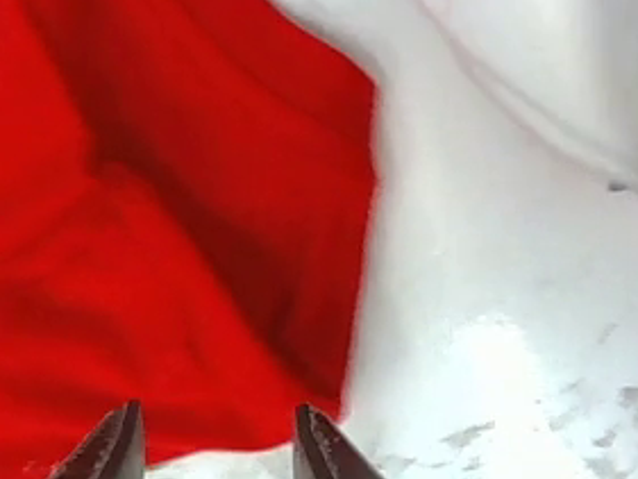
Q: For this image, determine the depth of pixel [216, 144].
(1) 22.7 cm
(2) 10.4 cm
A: 1
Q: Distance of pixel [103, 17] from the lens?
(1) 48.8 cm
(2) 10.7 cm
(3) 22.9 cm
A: 3
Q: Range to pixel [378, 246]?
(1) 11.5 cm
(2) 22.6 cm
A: 2
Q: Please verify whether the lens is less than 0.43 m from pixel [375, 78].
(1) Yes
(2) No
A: 1
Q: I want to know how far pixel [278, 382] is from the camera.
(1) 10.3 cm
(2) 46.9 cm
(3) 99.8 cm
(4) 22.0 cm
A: 4
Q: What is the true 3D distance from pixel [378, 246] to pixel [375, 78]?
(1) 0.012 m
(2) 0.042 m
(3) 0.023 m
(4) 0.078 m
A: 2
